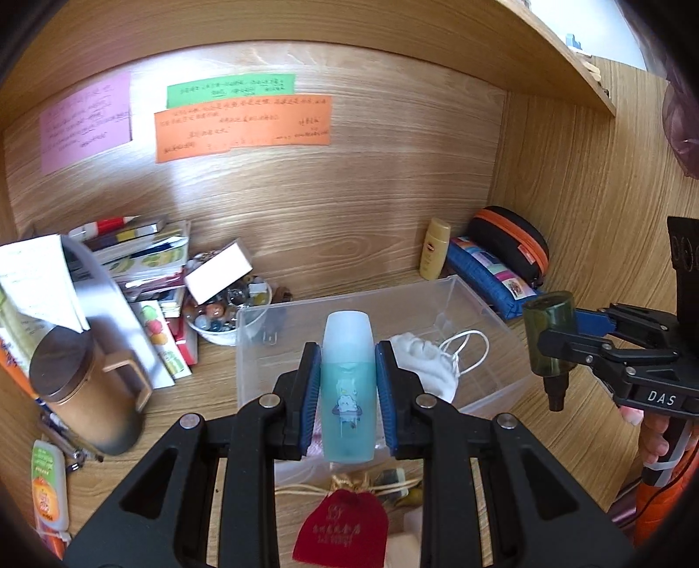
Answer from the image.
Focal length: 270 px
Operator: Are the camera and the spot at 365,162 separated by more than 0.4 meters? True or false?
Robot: false
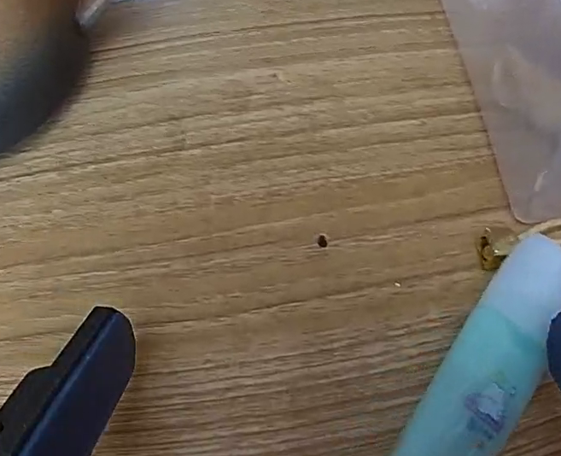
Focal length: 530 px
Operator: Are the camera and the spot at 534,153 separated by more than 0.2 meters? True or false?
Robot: false
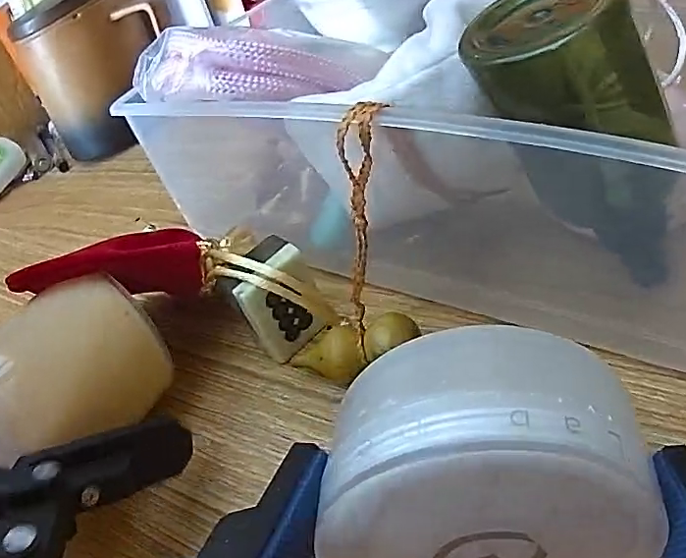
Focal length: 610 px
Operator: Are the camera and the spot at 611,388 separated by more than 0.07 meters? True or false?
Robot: true
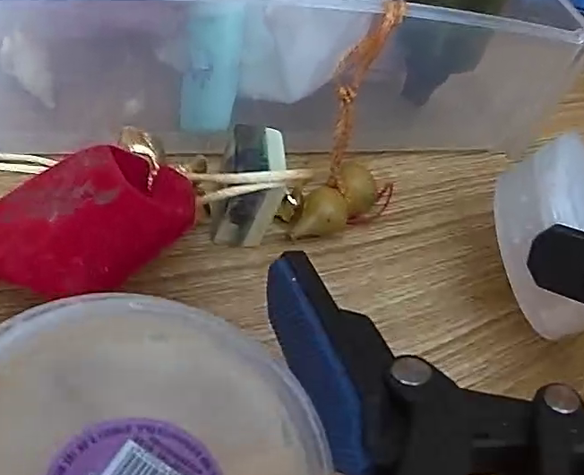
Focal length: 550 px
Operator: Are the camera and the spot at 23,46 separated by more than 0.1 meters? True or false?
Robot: true
